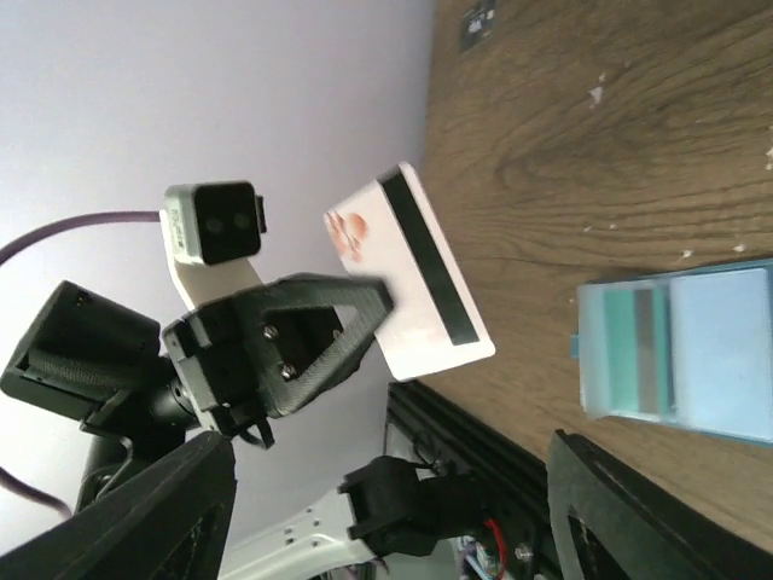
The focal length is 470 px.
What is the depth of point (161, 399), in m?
0.296
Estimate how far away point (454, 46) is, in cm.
63.5
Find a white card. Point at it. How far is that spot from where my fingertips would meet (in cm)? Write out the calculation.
Where the fingertips would meet: pixel (391, 460), depth ≈ 9.5 cm
White card: pixel (384, 230), depth ≈ 20.5 cm
Ahead = object depth - fingertip depth = 20.5 - 9.5 = 11.0 cm
Right of the fingertips ≈ -0.1 cm
Down from the fingertips ≈ -6.0 cm
Distance = √(ahead² + right² + down²) = √(11.0² + (-0.1)² + (-6.0)²) = 12.5 cm
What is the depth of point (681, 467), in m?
0.310
